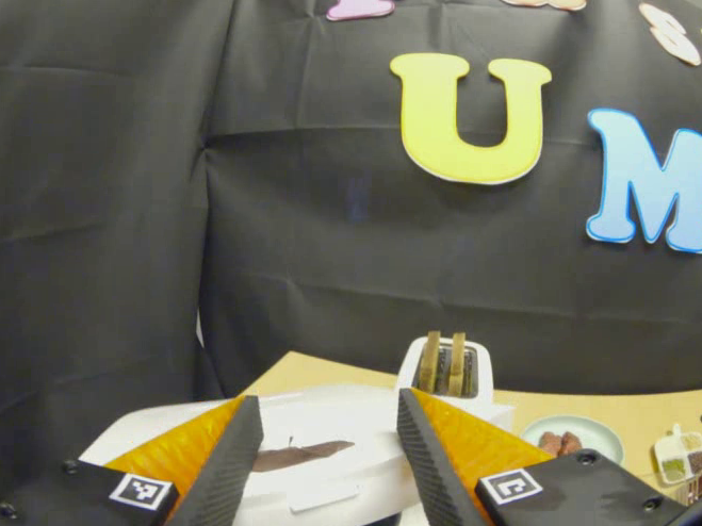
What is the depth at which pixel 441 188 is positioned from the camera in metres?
0.68

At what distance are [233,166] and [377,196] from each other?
0.39 meters

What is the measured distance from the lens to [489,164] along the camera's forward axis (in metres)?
0.64

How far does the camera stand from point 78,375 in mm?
566

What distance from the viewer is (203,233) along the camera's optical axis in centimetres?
85.4

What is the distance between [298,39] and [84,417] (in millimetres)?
1252

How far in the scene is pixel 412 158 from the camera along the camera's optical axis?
68.6 centimetres

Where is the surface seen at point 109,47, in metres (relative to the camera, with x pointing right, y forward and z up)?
(-0.549, 0.479, 0.571)

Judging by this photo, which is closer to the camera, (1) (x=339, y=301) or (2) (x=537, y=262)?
(2) (x=537, y=262)

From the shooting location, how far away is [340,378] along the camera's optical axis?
730 mm

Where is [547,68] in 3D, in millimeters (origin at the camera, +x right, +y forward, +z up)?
(444, 536, 473)

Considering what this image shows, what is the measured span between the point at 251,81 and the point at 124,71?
0.35m

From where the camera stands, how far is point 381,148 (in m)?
0.70

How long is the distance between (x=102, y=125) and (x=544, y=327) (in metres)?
1.11

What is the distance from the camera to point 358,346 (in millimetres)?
798

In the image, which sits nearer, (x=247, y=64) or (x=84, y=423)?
(x=84, y=423)

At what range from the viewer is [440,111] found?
0.64m

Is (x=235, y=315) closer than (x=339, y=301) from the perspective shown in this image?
No

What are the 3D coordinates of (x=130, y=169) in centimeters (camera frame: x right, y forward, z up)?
(-50.6, 63.7, 24.4)

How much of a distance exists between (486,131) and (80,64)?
915 millimetres

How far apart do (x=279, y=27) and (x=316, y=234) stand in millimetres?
692
